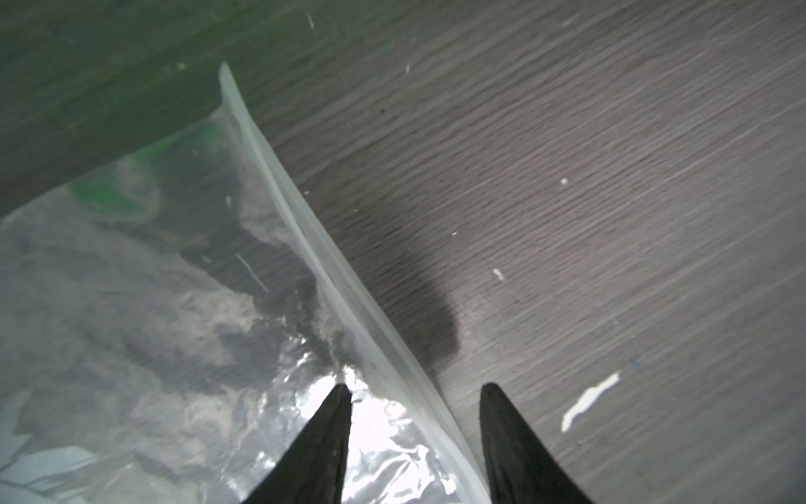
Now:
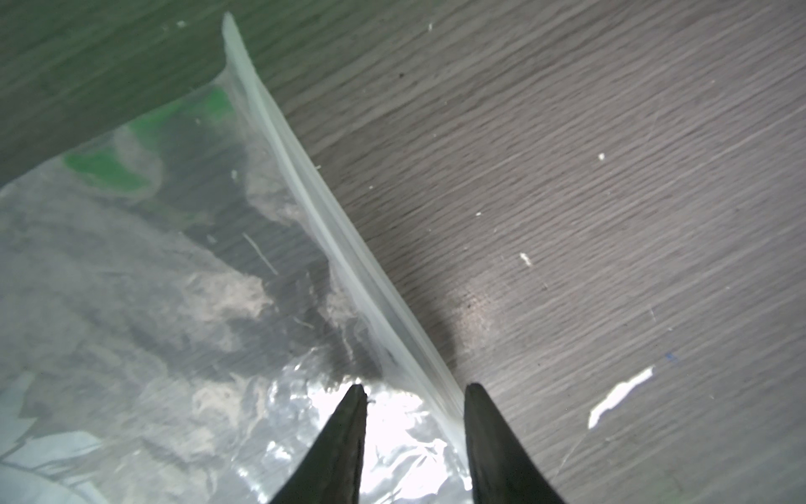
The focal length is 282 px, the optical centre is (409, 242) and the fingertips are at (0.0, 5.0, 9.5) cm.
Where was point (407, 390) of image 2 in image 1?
[390, 399]
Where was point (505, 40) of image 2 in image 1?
[474, 80]
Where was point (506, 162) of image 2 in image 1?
[478, 187]
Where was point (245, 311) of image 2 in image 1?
[237, 326]
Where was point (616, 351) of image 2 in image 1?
[584, 358]
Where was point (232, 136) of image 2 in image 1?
[227, 166]
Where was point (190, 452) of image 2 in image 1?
[181, 465]
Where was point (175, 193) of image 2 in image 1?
[173, 217]
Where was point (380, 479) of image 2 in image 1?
[365, 484]
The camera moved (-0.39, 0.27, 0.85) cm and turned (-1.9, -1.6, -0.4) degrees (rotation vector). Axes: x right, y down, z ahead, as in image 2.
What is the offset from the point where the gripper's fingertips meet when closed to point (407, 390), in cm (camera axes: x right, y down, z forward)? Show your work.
In image 1: (390, 399)
Lens distortion: small
Without the rotation = (390, 399) rotated by (1.9, 1.6, 0.4) degrees = (397, 387)
Disparity in x = 397 - 407 = -10 px
Pixels from centre = 397 - 409 = -12 px
Depth = (focal length * move right - pixels from centre * move ahead) / disparity = (282 * (-0.39) - (-12) * 0.85) / (-10) = (-109.98 - (-10.2)) / (-10) = -99.78 / (-10) = 10.0 cm
Right of the camera ≈ -0.1 cm
Down from the camera ≈ 4.9 cm
Offset = (right, down, depth) - fingertips = (-0.1, 4.9, 10.0) - (0.0, 5.0, 9.5) = (-0.1, -0.1, 0.5) cm
If I closed now, would that point be between the fingertips? yes
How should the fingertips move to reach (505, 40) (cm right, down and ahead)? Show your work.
In image 1: (474, 80)
Lens distortion: small
Without the rotation = (474, 80) rotated by (1.9, 1.6, 0.4) degrees = (485, 67)
Disparity in y = 67 - 40 = 27 px
Pixels from centre = 67 - 242 = -175 px
Depth = (focal length * move down - pixels from centre * move ahead) / disparity = (282 * 0.27 - (-175) * 0.85) / 27 = (76.14 - (-148.75)) / 27 = 224.89 / 27 = 8.3 cm
Right of the camera ≈ 2.8 cm
Down from the camera ≈ -5.6 cm
Offset = (right, down, depth) - fingertips = (2.8, -5.6, 8.3) - (0.0, 5.0, 9.5) = (2.8, -10.6, -1.2) cm
If I closed now, would that point be between the fingertips? no
